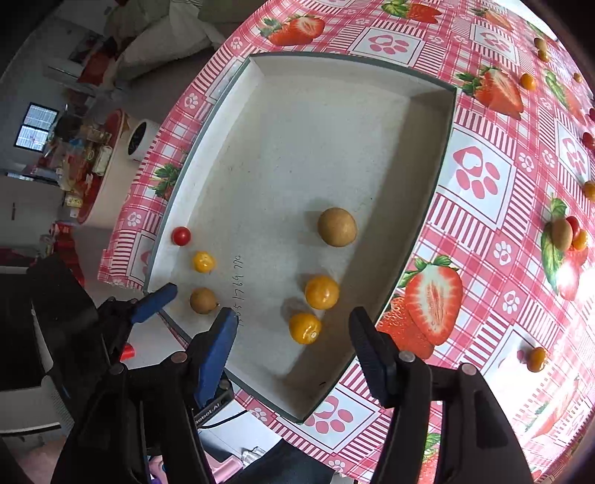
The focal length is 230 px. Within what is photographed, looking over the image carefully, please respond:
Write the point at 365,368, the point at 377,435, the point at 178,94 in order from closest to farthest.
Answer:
the point at 365,368 < the point at 377,435 < the point at 178,94

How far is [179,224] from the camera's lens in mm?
223

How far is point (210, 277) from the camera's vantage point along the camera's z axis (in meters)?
0.215

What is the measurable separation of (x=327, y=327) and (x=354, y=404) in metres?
0.078

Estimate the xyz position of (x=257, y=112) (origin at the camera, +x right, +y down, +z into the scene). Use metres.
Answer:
(-0.036, -0.149, 0.207)

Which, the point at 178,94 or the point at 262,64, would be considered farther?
the point at 178,94

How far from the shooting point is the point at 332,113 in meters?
0.176

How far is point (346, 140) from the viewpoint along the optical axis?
171 millimetres

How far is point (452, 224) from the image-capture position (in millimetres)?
141

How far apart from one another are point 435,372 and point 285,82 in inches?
10.63

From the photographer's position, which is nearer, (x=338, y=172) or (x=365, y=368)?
(x=365, y=368)

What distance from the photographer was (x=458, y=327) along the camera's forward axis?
135 millimetres

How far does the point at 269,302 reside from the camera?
18.9 centimetres

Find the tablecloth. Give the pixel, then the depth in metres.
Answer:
[480,175], 0.130 metres

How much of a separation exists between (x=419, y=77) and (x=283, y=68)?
13.9 cm

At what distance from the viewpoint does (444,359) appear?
0.447 ft

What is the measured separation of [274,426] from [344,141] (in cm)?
27.1

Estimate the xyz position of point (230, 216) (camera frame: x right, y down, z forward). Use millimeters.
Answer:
(-58, -35, 209)
